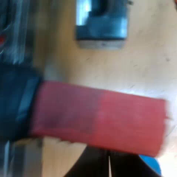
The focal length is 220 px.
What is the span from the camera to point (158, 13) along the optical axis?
0.964 feet

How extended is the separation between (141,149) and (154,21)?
24.7cm

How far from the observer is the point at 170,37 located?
0.288m

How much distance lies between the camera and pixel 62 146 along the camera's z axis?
0.264m

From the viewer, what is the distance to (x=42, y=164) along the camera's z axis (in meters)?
0.261

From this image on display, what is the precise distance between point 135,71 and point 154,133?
20.5 cm

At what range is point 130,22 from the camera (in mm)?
292

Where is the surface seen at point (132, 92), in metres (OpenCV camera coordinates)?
(0.055, 0.006, 0.276)

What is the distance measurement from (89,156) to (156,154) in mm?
26

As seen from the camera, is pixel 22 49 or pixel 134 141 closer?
pixel 134 141

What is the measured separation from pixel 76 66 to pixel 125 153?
0.670 feet

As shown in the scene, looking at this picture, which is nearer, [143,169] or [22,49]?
[143,169]

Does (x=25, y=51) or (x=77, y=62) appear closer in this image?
(x=25, y=51)

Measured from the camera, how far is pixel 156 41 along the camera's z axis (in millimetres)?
287

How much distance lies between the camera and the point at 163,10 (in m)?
0.294

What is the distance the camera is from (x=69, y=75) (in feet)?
0.917

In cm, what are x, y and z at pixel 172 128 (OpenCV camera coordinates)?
(10.1, 4.9, 26.7)

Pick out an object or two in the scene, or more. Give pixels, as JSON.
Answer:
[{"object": "handle", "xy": [5, 103]}, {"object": "blue-grey block", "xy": [101, 26]}]
